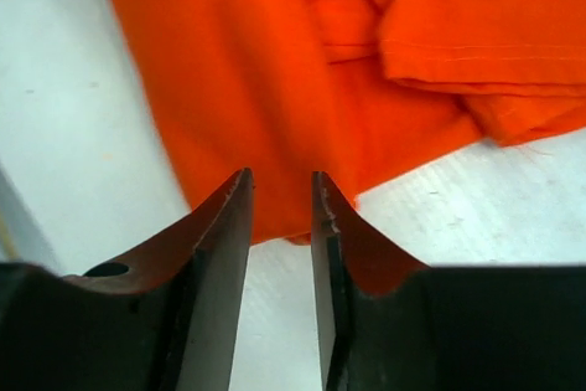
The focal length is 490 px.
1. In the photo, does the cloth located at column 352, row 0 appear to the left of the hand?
no
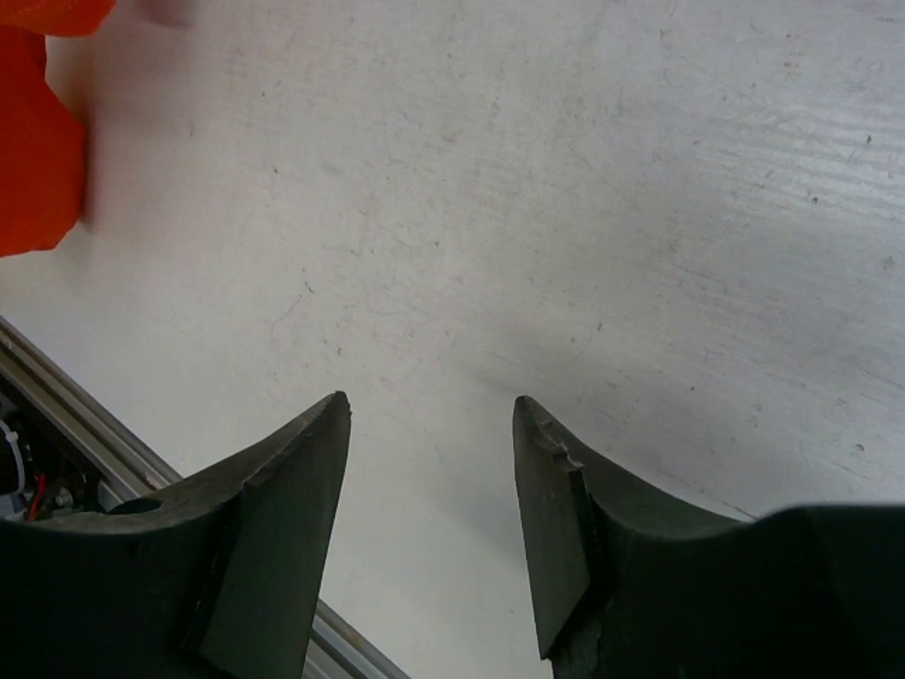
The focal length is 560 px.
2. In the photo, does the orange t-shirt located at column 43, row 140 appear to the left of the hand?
yes
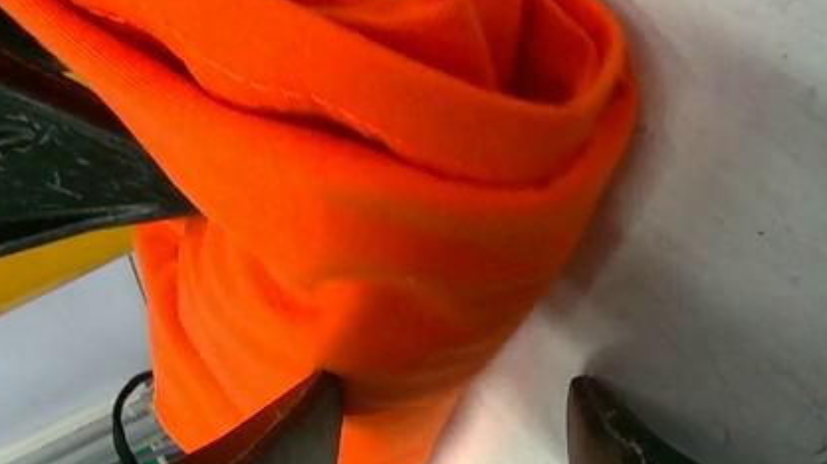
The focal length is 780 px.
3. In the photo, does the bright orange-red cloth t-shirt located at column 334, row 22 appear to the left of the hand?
yes
